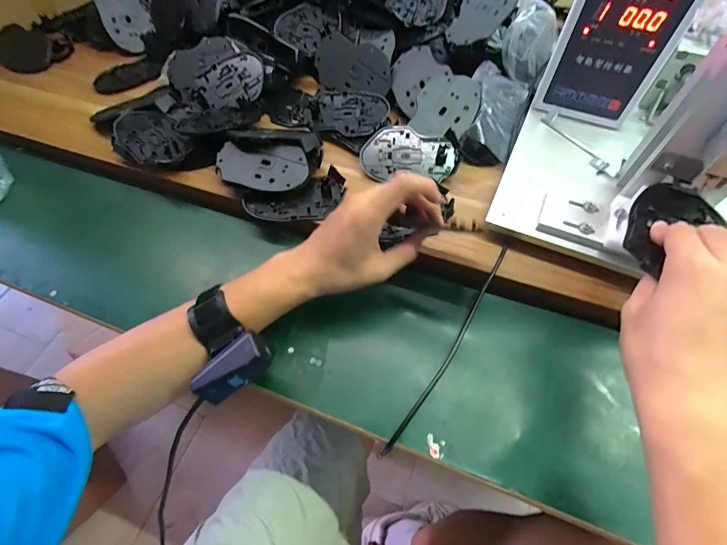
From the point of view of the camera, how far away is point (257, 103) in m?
0.490

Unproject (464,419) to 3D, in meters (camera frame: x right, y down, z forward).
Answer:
(0.090, 0.131, 0.321)

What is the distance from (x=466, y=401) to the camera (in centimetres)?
32.7

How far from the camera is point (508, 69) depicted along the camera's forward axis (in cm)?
46.7

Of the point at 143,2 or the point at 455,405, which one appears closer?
the point at 455,405

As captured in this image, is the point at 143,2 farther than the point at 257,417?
No

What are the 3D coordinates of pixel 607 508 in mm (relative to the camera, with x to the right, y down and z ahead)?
(191, 185, 283)

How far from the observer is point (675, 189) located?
0.326 meters

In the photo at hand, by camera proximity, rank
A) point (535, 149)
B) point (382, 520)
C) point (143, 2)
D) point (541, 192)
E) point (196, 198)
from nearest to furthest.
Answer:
point (541, 192)
point (535, 149)
point (196, 198)
point (143, 2)
point (382, 520)

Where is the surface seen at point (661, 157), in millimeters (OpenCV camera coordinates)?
(263, -101, 319)

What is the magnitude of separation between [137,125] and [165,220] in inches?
4.75

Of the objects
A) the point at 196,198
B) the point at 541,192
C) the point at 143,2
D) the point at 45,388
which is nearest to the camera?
the point at 45,388

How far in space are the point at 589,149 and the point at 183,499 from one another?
3.825 ft

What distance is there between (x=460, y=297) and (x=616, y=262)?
147 mm

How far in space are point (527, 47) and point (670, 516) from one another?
0.493 meters

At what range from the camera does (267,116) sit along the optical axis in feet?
1.633

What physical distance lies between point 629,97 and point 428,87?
228 millimetres

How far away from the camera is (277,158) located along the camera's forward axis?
0.426 m

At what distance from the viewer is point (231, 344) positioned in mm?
305

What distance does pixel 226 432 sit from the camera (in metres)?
1.007

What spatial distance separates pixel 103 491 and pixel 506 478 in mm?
1087

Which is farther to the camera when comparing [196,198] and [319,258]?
[196,198]

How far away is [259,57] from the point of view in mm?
507
